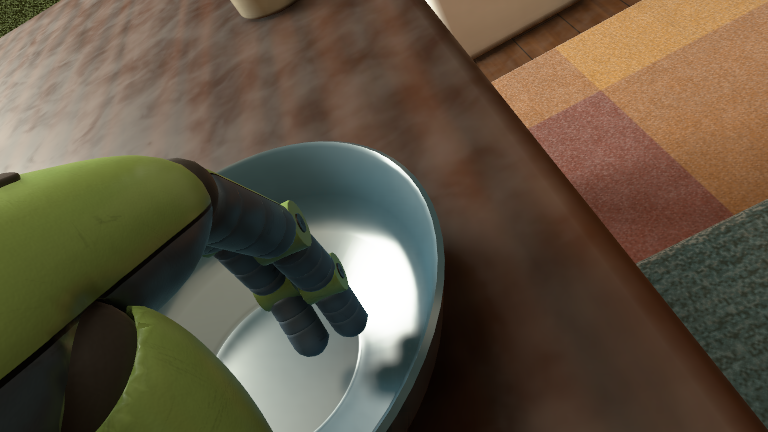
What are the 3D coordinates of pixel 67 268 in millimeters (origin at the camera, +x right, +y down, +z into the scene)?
(-39, 7, 74)

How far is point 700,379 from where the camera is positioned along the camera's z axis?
0.185 metres

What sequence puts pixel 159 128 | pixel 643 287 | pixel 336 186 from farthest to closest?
pixel 159 128
pixel 336 186
pixel 643 287

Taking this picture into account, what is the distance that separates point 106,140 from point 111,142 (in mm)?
11

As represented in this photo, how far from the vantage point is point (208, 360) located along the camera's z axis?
8.4 centimetres

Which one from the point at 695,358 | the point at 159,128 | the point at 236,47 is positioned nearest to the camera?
the point at 695,358

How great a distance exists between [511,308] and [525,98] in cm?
131.8

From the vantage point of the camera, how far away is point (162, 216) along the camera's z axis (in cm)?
9.8

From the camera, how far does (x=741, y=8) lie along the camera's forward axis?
1351mm

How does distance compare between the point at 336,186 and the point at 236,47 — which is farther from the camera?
the point at 236,47

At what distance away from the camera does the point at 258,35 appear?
50.5 centimetres

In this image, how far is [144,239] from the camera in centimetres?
9.1

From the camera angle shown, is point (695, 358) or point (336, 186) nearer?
point (695, 358)

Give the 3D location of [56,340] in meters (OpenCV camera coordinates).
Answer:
(-0.037, 0.014, 0.068)

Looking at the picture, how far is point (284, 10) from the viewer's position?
0.516m

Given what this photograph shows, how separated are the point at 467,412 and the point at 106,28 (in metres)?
0.688

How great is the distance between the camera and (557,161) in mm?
1291

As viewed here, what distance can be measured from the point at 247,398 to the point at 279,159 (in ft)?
0.656

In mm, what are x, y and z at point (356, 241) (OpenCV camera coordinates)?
(-12, 11, 267)

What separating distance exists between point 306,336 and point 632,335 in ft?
0.374

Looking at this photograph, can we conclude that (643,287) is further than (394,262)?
No

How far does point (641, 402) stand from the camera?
7.38 inches

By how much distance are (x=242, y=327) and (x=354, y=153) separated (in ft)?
0.318
